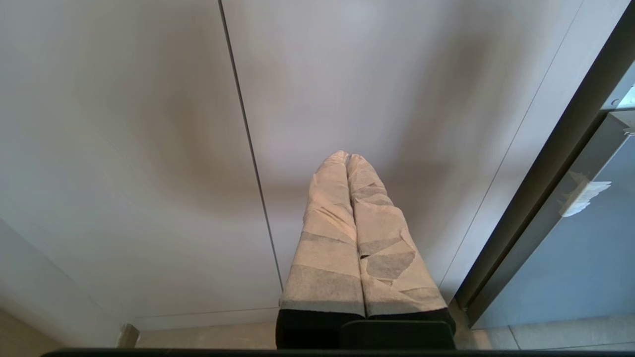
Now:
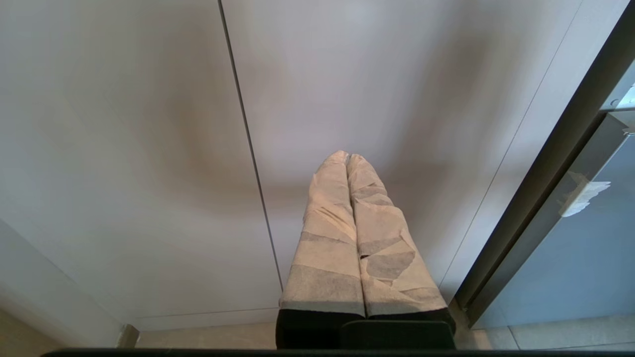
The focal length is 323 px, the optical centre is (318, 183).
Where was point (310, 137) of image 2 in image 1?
[310, 138]
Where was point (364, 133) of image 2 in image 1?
[364, 133]
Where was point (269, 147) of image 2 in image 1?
[269, 147]
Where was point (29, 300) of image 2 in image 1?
[29, 301]
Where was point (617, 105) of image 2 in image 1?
[618, 105]
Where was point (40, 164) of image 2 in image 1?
[40, 165]
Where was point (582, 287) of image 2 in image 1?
[582, 287]
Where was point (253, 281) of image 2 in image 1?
[253, 281]
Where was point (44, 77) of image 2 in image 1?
[44, 77]
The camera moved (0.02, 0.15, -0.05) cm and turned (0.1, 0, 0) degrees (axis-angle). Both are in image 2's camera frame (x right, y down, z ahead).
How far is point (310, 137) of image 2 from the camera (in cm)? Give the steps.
Match in image 1: (310, 138)
Lens distortion: small
Without the rotation = (310, 138) rotated by (-0.1, 0, 0) degrees = (310, 139)
Parallax in y = 139 − 137 = 2 px, too small to triangulate
Depth ≈ 52.8 cm
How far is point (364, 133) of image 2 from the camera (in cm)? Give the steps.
Match in image 1: (364, 133)
Lens distortion: small
Without the rotation = (364, 133) rotated by (-0.1, 0, 0) degrees = (364, 134)
Parallax in y = 134 − 133 = 1 px, too small to triangulate
Depth ≈ 53.0 cm
